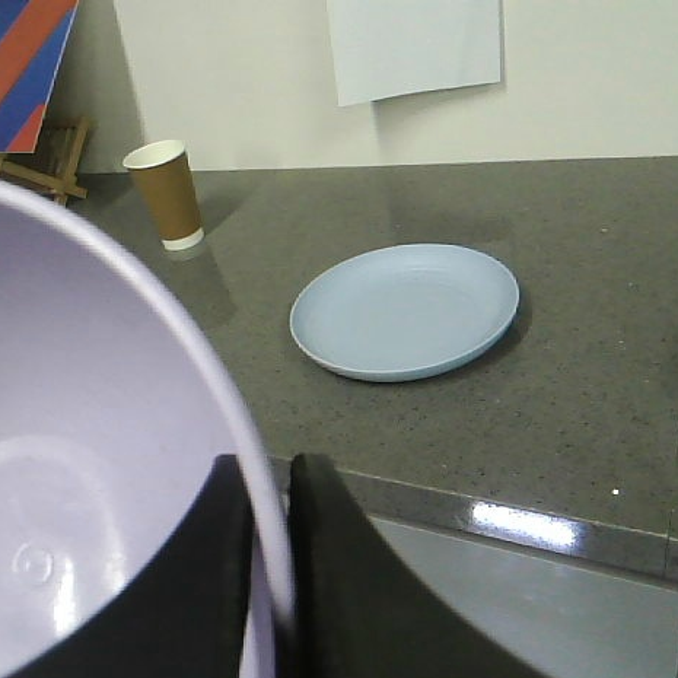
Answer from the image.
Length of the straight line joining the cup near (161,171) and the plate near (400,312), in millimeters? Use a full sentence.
The cup near (161,171) and the plate near (400,312) are 389 millimeters apart.
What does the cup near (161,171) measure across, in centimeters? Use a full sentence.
The real-world width of the cup near (161,171) is close to 6.7 centimeters.
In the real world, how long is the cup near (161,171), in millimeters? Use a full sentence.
The estimated length of the cup near (161,171) is 151 millimeters.
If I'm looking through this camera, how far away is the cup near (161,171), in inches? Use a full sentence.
The cup near (161,171) has a depth from the camera of 37.0 inches.
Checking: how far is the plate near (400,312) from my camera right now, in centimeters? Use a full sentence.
The depth of the plate near (400,312) is 74.5 centimeters.
